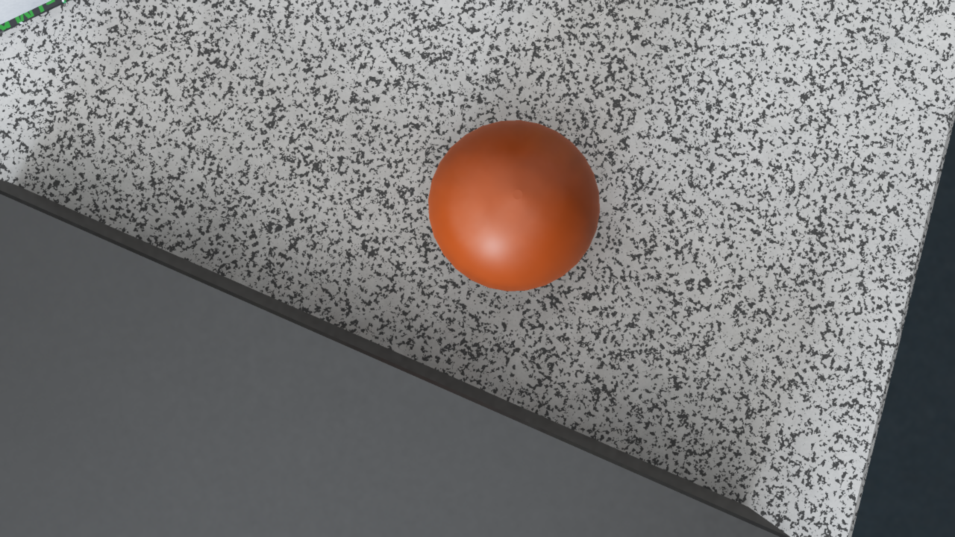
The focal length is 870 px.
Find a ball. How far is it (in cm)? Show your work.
Pixel: (513, 205)
Endpoints: (474, 130), (554, 281)
Size in pixels = √((554 − 474)² + (281 − 130)²) = 171 px
Physical size ≈ 4.3 cm
Distance from the camera = focal length × physical size ÷ size in pixels = 870 × 4.3 ÷ 171 = 21.9 cm
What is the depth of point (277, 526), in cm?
21.4
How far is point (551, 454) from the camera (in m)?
0.215
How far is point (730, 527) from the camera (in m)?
0.214
